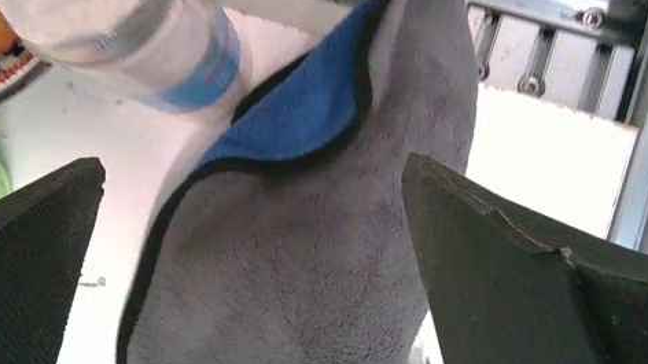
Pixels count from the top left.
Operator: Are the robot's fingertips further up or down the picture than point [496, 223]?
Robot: In the picture, the robot's fingertips appear further up.
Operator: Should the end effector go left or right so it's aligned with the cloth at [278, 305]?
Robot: For the cloth at [278, 305], it's right.
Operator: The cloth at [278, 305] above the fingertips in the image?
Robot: No.
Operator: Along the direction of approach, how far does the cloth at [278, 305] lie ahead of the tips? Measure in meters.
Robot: Around 0.005 meters forward.
